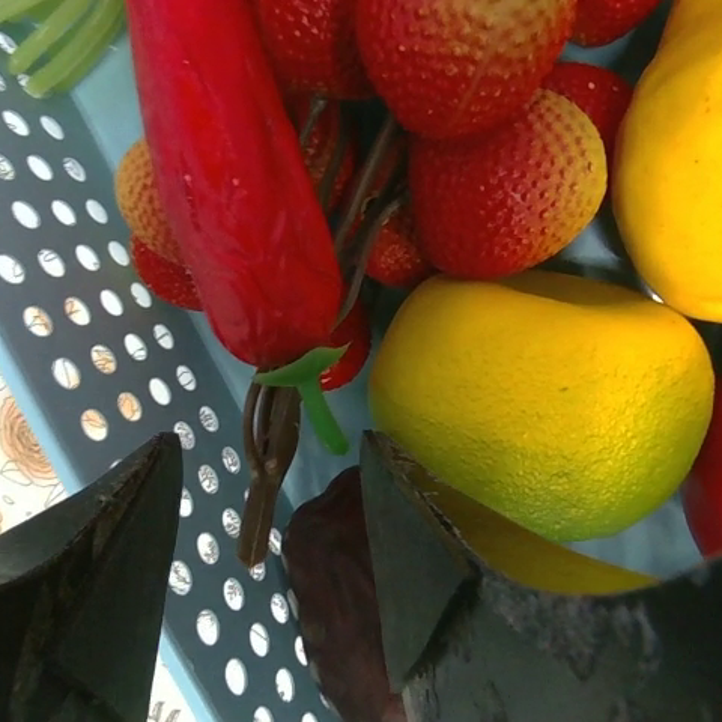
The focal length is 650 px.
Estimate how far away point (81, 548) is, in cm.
8.3
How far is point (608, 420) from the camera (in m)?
0.123
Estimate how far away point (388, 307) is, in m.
0.192
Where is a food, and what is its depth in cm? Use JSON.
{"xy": [545, 384], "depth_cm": 12.5}
